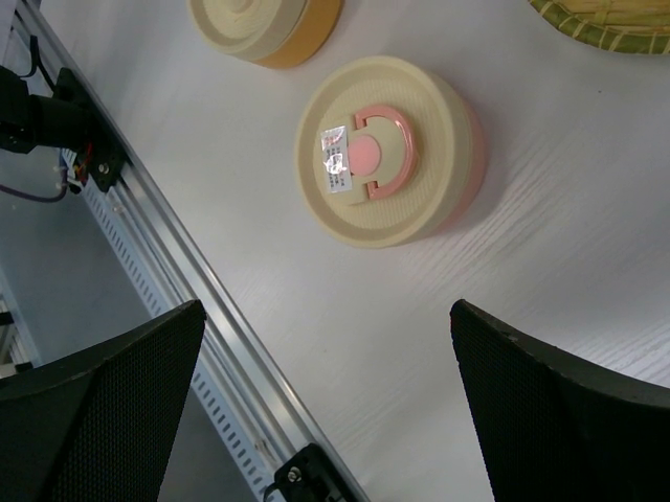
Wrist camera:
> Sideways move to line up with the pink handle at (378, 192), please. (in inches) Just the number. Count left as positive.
-1.2
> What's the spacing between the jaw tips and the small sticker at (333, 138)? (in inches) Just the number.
5.8
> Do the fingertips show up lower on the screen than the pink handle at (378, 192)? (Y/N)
Y
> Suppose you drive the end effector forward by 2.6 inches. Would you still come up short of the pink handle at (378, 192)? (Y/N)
Y
